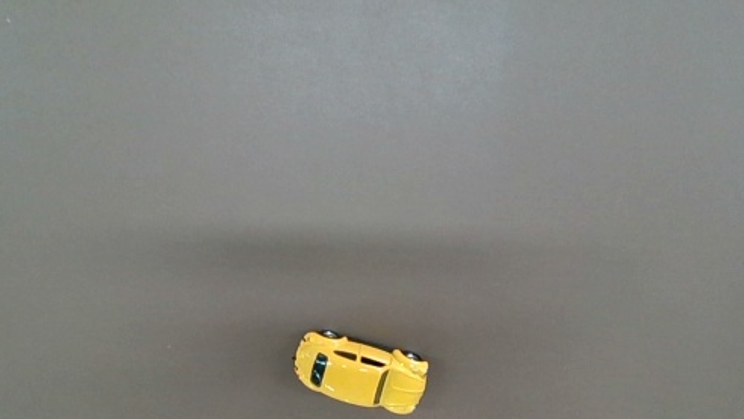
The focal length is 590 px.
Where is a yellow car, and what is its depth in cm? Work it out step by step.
Position in the image: (356, 371)
Opposite edges: (296, 355), (424, 389)
Apparent size = sqrt((424 - 296)^2 + (389 - 355)^2) = 132 px
Actual size: about 10.4 cm
Depth = focal length * actual size / apparent size = 590 * 10.4 / 132 = 46.5 cm
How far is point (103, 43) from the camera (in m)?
0.447
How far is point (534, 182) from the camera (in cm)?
45.4
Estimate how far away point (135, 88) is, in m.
0.451
